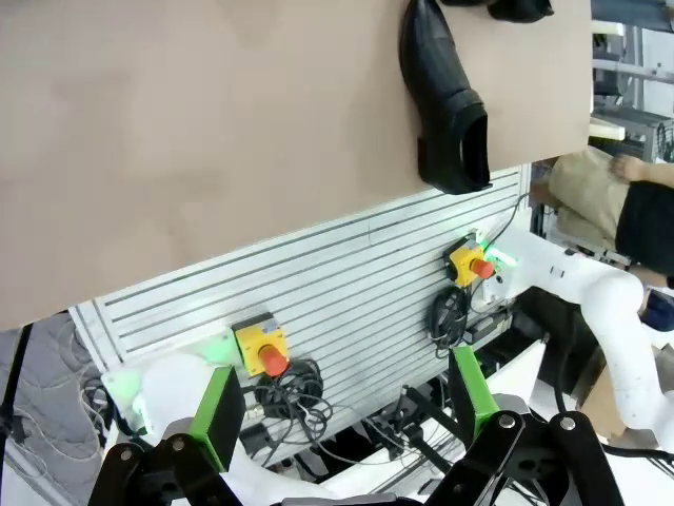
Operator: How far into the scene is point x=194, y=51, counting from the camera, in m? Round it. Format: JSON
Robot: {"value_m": 0.31}
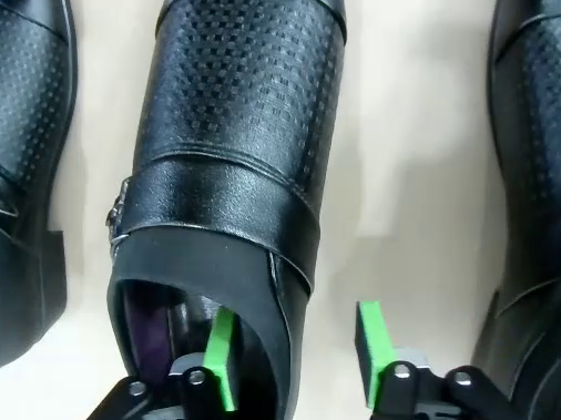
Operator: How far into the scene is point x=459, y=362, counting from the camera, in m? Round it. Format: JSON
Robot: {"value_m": 0.21}
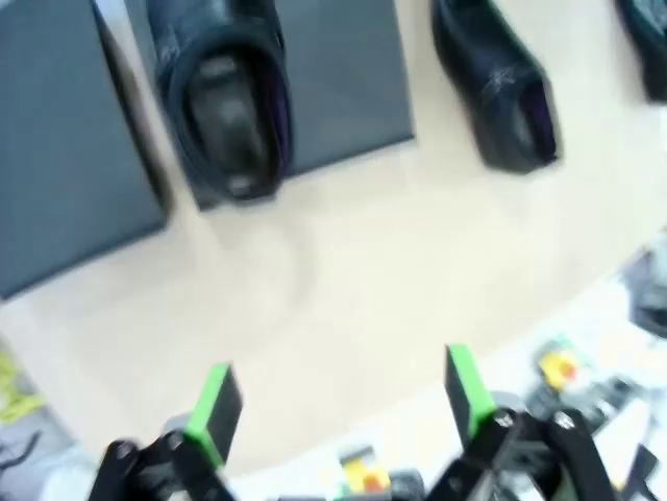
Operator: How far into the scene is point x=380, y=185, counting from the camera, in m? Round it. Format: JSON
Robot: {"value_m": 0.41}
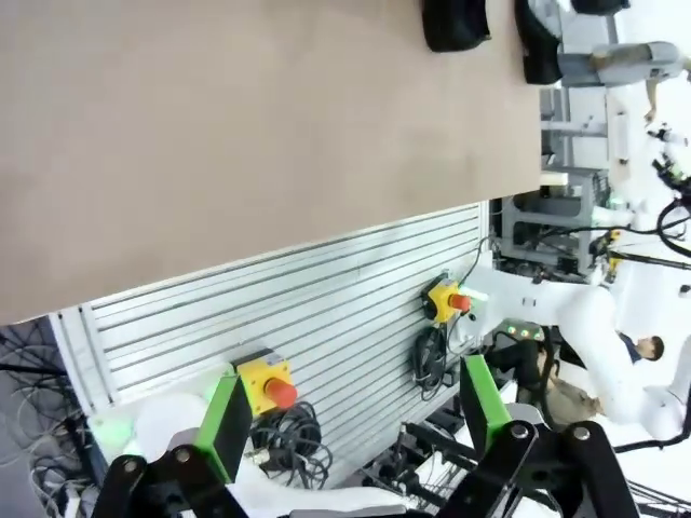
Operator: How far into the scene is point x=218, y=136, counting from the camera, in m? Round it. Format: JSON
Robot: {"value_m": 0.37}
